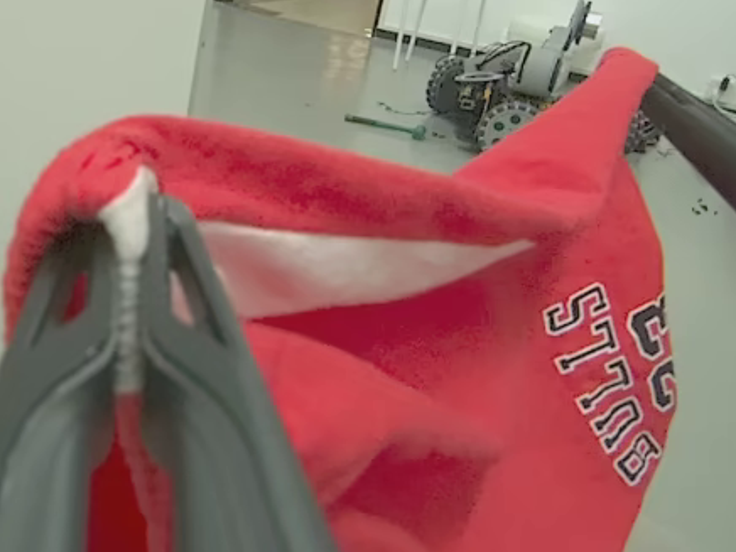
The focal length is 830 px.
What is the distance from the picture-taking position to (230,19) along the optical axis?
4.008 metres

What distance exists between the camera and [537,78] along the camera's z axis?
8.534ft

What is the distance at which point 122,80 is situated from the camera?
101.8 cm

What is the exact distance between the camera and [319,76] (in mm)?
3327

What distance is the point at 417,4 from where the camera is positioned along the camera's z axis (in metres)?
3.870

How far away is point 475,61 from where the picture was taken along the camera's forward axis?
2.756 meters

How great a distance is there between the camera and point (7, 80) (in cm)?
81.1
